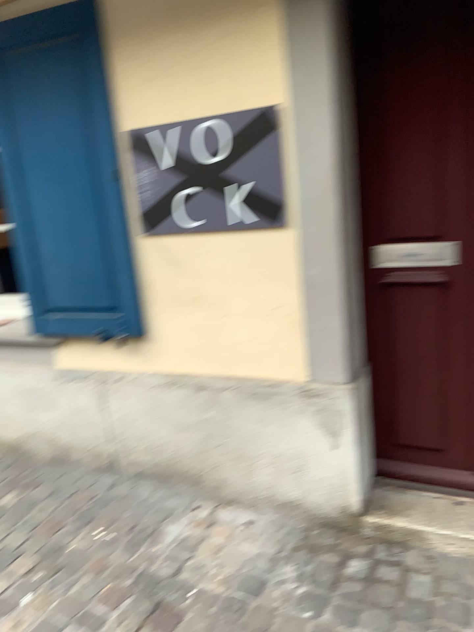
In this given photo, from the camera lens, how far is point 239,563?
1.89 meters

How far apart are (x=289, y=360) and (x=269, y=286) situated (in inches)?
11.0

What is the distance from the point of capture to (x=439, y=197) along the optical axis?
1.75 metres

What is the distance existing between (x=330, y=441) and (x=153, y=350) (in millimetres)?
794

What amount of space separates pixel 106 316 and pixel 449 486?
59.0 inches

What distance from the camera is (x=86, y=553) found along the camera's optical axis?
199cm

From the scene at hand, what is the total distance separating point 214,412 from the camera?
6.86 ft

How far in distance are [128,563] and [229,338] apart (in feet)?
2.95

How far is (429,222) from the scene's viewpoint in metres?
1.79

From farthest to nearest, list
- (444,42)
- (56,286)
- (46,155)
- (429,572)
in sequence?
(56,286), (46,155), (429,572), (444,42)

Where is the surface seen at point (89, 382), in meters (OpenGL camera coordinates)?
(-0.66, -0.30, -2.34)

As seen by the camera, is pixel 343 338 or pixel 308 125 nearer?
pixel 308 125

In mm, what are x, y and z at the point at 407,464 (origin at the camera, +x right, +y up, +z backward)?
(669, -593, -2082)

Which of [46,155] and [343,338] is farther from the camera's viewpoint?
[46,155]

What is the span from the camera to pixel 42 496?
2367 mm

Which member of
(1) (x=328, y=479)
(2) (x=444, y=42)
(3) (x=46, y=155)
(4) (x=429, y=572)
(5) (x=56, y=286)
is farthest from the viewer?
(5) (x=56, y=286)

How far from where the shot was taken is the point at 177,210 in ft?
6.32

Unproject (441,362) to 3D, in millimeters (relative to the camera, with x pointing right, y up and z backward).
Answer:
(737, -176, -1904)

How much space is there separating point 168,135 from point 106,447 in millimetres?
1392

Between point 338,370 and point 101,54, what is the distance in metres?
1.42

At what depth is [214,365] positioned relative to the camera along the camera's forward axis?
2051 mm

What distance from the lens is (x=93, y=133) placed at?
6.50ft

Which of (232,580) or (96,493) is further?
(96,493)
